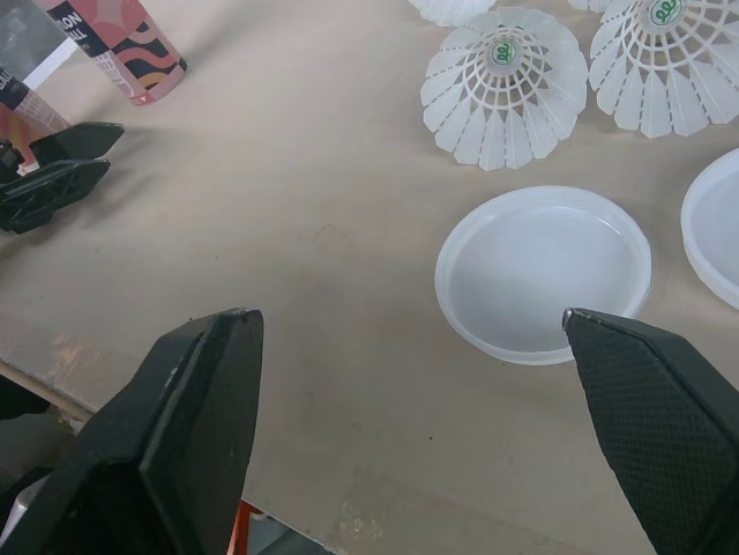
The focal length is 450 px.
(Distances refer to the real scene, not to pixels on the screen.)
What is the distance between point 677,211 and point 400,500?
0.403 ft

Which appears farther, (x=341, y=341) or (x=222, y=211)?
(x=222, y=211)

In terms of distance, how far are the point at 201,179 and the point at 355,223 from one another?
0.426 feet

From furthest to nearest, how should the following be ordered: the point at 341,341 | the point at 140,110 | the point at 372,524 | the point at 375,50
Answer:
the point at 140,110
the point at 375,50
the point at 341,341
the point at 372,524

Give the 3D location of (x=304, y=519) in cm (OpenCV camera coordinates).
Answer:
(-2.0, 6.9, 13.0)

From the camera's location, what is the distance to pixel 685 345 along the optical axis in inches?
2.84

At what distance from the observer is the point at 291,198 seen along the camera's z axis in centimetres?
22.0

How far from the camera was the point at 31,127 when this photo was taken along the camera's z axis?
0.406m

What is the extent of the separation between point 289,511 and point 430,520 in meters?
0.043

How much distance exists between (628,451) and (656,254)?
82mm

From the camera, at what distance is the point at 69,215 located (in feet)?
1.062

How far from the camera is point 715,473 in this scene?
0.193 ft

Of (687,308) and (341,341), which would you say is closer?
(687,308)

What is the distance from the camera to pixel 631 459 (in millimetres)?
77

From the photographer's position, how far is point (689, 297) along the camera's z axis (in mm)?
125

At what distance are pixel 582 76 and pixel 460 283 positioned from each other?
0.098 meters

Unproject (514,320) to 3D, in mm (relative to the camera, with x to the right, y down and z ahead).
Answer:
(43, 12, 135)

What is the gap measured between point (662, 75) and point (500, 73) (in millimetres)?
59

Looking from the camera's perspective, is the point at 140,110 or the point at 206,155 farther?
the point at 140,110

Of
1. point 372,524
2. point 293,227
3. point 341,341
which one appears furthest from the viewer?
point 293,227

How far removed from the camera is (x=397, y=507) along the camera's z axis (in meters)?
0.124

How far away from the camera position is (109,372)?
21.0cm

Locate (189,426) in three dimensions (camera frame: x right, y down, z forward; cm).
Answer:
(-2.4, 1.9, 5.9)
